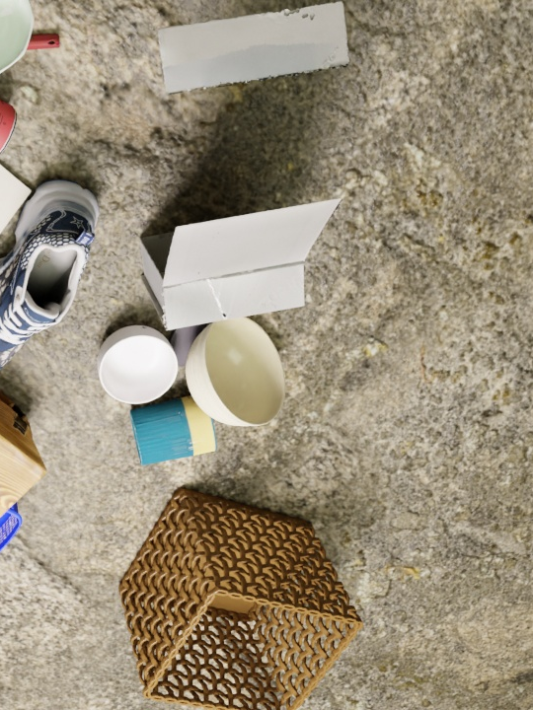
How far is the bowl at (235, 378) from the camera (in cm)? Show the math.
Endpoints: (239, 317), (239, 426)
Real size ~ 14.3 cm
Size in the image = 426 - 317 = 109 px
Focal length ~ 910 px
Depth = focal length * real size / size in the image = 910 * 14.3 / 109 = 119.4 cm
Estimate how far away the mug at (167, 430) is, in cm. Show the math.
Endpoints: (134, 437), (213, 422)
Real size ~ 11.1 cm
Size in the image = sqrt((213 - 134)**2 + (437 - 422)**2) = 80 px
Depth = focal length * real size / size in the image = 910 * 11.1 / 80 = 126.3 cm
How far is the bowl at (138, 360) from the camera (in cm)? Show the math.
Endpoints: (97, 367), (179, 367)
Real size ~ 10.8 cm
Size in the image = 179 - 97 = 82 px
Depth = focal length * real size / size in the image = 910 * 10.8 / 82 = 119.9 cm
